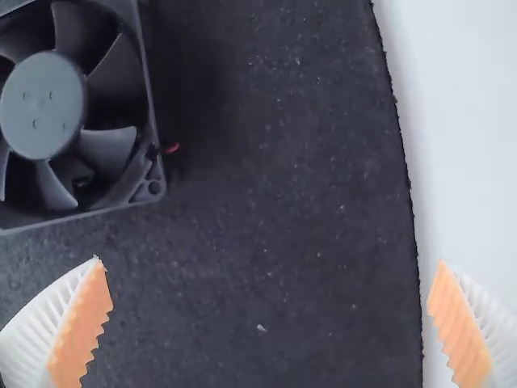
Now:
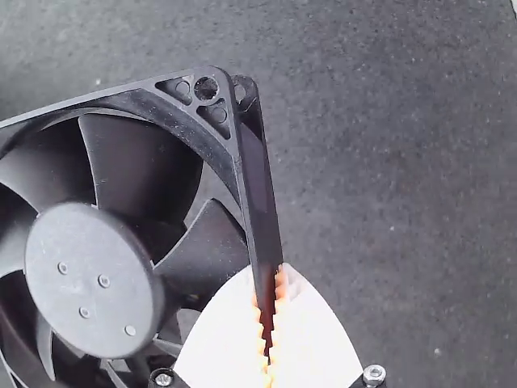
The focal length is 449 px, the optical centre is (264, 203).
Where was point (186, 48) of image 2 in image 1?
out of view
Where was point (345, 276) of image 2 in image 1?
[133, 235]
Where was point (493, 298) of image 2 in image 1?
[328, 253]
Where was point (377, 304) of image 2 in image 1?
[176, 266]
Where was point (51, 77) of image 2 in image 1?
out of view
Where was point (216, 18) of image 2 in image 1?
out of view
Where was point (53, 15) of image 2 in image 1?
out of view
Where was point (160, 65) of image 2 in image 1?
out of view
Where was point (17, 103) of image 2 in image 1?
out of view
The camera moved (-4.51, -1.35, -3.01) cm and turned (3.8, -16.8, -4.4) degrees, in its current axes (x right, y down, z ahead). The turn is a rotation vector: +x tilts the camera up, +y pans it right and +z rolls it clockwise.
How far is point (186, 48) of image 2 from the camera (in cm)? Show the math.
Match in image 1: out of view, so can't triangulate
Depth ≈ 23.0 cm
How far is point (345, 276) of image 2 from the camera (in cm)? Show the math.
Match in image 1: (133, 235)
Lens distortion: too large to triangulate
Depth ≈ 23.0 cm
